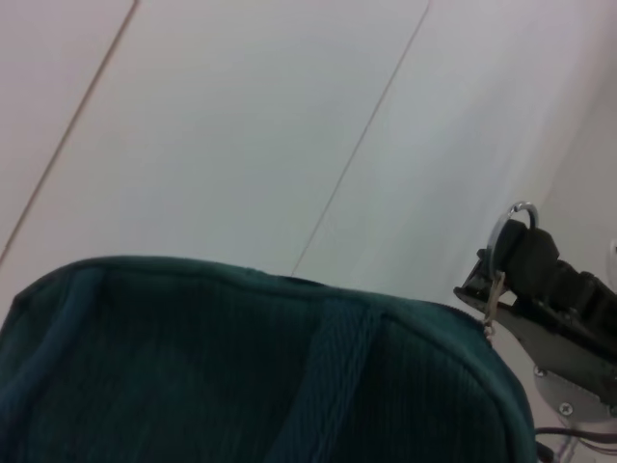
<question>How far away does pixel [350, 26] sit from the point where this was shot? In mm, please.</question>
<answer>I'd say 604 millimeters.</answer>
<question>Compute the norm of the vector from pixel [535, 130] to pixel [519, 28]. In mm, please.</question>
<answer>It comes to 337 millimeters.</answer>
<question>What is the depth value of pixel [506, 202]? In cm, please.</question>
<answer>About 128.9 centimeters from the camera.</answer>
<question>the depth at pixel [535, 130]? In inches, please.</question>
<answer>48.9 inches or so.</answer>
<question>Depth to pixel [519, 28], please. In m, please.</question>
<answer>The depth is 0.958 meters.</answer>
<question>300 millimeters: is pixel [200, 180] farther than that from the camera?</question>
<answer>yep</answer>
